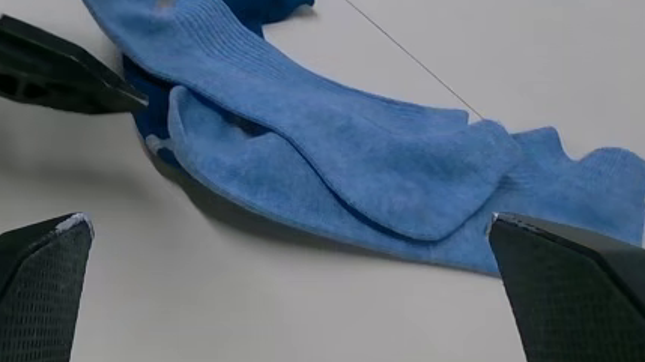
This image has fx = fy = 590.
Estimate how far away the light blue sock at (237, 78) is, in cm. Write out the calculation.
Physical size ≈ 20.2 cm
Endpoints: (88, 6), (486, 200)
Size in pixels = √((486 - 88)² + (200 - 6)²) = 443 px
Distance = focal length × physical size / size in pixels = 590 × 20.2 / 443 = 26.9 cm
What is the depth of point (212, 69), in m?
0.282
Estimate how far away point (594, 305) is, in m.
0.073
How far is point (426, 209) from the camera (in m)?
0.242
